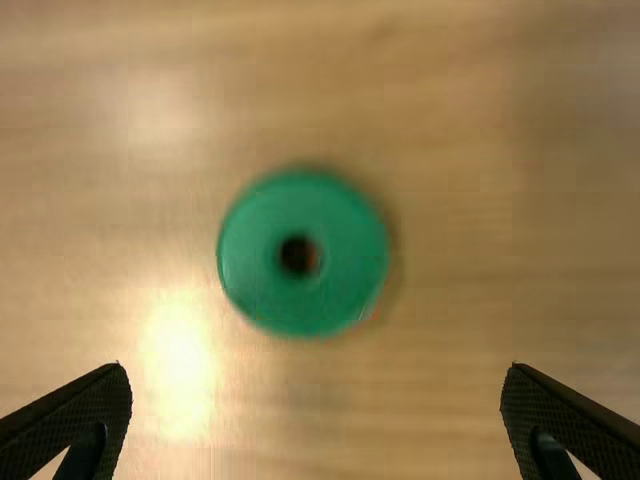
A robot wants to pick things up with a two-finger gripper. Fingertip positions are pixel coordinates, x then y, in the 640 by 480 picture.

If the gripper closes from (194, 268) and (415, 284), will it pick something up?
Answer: Yes

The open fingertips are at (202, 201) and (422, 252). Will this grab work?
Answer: Yes

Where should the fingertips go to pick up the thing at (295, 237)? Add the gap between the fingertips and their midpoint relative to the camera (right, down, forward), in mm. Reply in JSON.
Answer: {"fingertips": [[244, 161], [365, 344]], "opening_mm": 78, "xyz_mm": [-3, 4, 139]}

